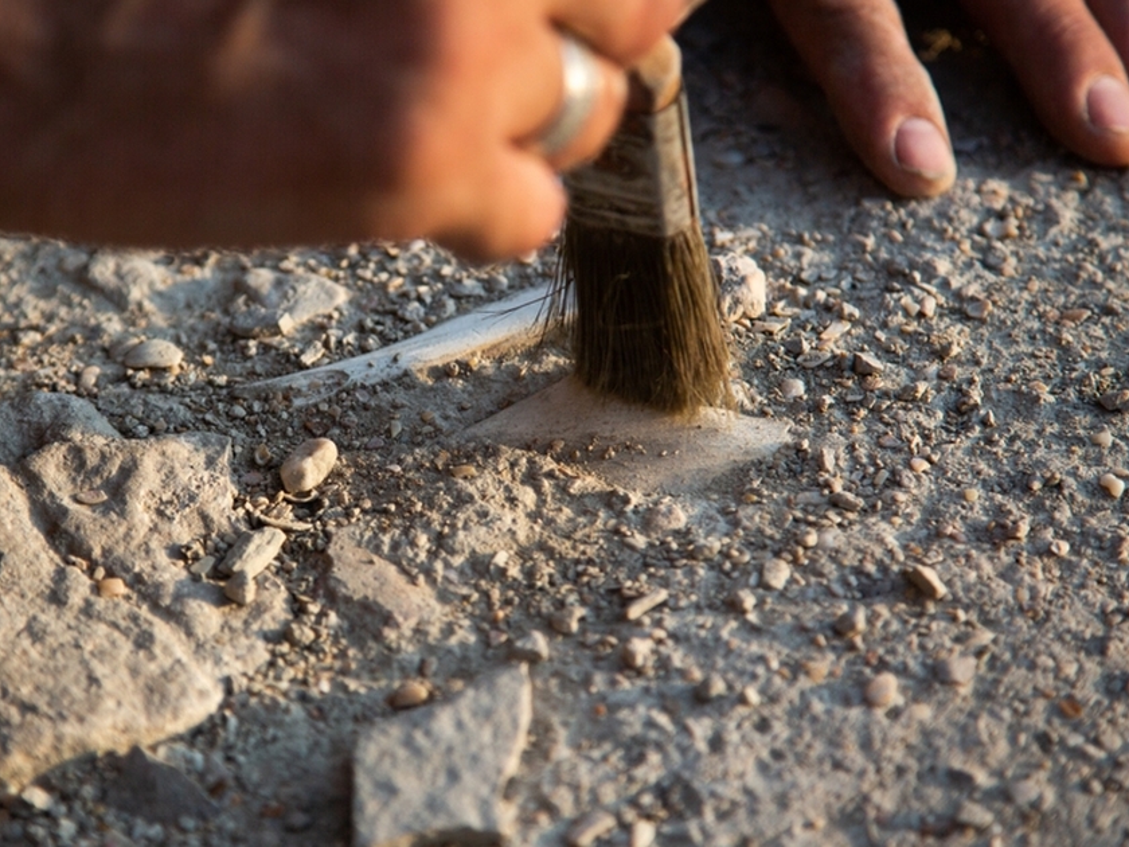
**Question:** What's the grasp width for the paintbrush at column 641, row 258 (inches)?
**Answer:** 1.1

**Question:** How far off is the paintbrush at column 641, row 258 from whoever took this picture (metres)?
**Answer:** 0.378

